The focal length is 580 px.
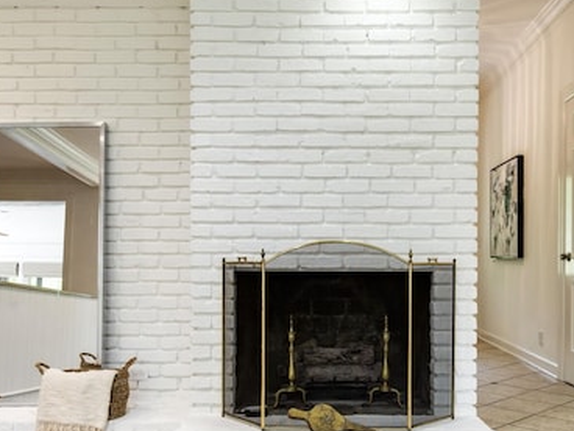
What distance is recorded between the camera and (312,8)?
112 inches

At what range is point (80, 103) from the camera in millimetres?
3245

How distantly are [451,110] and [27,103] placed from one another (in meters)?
2.22

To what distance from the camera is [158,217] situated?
3143mm

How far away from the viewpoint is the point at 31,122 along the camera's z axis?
10.6 feet

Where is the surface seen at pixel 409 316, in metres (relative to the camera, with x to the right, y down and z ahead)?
(0.54, 0.45, 2.50)

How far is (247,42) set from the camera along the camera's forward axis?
2860 mm

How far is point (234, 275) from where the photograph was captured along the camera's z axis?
2720 mm

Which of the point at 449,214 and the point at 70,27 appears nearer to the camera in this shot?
the point at 449,214

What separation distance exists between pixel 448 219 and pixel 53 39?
2.28 meters

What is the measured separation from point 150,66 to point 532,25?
3.03 metres

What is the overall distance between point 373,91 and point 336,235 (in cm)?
71

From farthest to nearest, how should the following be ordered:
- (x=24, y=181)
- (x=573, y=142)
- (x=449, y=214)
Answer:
(x=573, y=142) > (x=24, y=181) > (x=449, y=214)

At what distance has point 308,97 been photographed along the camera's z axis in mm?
2817

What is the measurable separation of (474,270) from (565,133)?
6.21ft

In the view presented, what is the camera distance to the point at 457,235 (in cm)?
270

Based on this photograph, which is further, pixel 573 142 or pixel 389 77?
pixel 573 142

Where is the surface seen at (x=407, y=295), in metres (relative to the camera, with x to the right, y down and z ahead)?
(0.57, 0.38, 2.67)

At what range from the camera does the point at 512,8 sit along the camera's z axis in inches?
166

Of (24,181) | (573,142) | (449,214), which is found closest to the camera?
(449,214)

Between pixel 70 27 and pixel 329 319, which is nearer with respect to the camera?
pixel 329 319

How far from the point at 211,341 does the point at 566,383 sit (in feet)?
8.49

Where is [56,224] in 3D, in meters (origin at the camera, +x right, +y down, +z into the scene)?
(-1.19, 0.05, 3.13)
